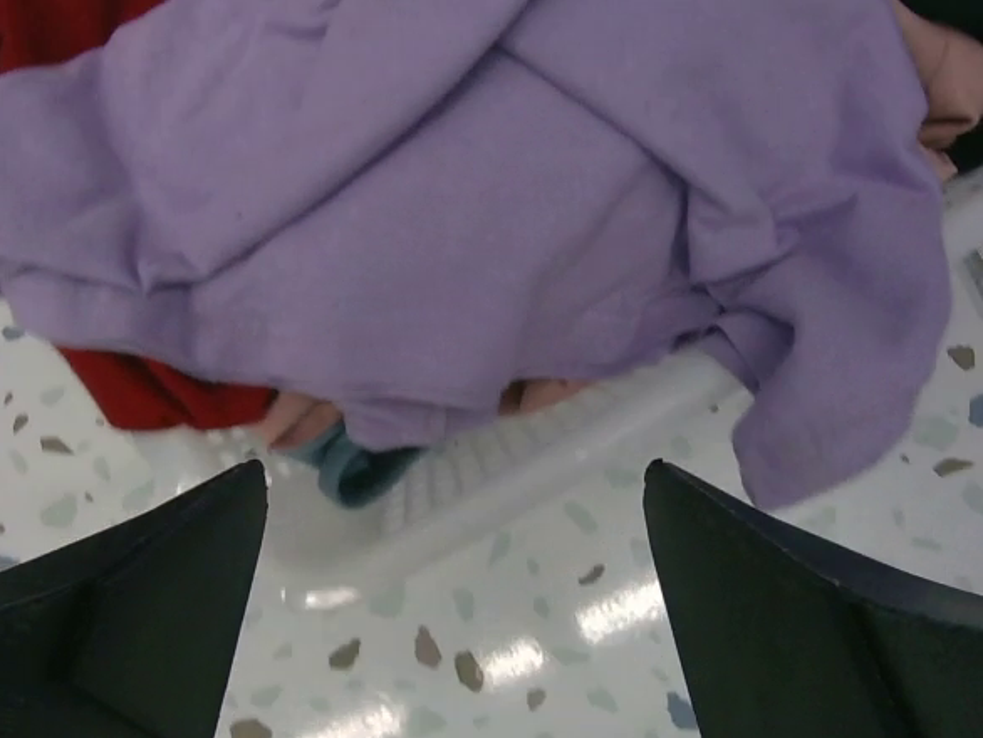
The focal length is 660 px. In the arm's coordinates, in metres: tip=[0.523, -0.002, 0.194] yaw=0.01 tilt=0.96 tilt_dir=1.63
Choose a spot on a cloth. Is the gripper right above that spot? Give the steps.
Cloth: at (574, 166)
Where the gripper would land: (472, 470)
Error right in the image ≈ 0.034 m
Error up in the image ≈ 0.092 m
Image right, in the arm's axes = (cos(yaw), sin(yaw)) = (cos(0.01), sin(0.01)) = (1.000, 0.010)
Image up, in the arm's axes = (-sin(yaw), cos(yaw)) = (-0.010, 1.000)
Move = error right × image right + error up × image up = 0.034 × (1.000, 0.010) + 0.092 × (-0.010, 1.000) = (0.033, 0.092) m
Target = tip + move = (0.523, -0.002) + (0.033, 0.092) = (0.556, 0.090) m
Length of the move = √(0.033² + 0.092²) = 0.098 m
Lined up (within 0.02 m)? 0.098 ≥ 0.02, so no
